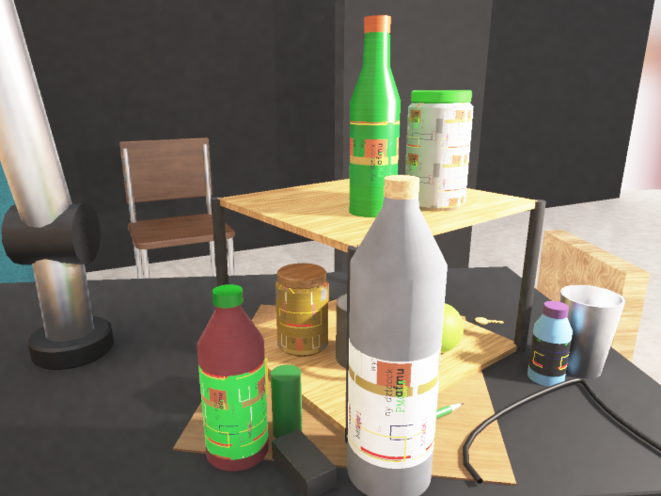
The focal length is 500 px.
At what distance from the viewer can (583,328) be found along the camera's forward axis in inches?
27.02

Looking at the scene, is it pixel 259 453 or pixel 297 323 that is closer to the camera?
pixel 259 453

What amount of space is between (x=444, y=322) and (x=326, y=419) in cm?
22.1

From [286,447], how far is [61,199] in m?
0.450

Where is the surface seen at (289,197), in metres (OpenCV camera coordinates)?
(-0.062, -0.075, 0.740)

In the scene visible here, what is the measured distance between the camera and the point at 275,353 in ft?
2.449

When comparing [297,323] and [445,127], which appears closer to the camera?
[445,127]

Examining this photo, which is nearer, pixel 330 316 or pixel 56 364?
pixel 56 364

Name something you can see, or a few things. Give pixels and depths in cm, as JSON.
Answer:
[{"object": "cup", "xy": [590, 327], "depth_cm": 68.1}, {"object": "box", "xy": [304, 464], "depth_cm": 50.6}, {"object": "bottle", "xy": [550, 344], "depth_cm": 67.5}]

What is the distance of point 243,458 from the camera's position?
20.72 inches

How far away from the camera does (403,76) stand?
2202 millimetres

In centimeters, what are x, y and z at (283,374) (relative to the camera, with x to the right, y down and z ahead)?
(-5.3, 14.2, 56.4)

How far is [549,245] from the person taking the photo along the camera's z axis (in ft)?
6.753

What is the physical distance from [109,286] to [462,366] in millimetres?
722

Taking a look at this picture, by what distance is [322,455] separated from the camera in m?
0.519

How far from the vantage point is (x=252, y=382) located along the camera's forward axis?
0.508 meters

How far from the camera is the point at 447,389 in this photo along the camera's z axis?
67.9 cm

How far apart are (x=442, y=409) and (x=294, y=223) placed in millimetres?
291
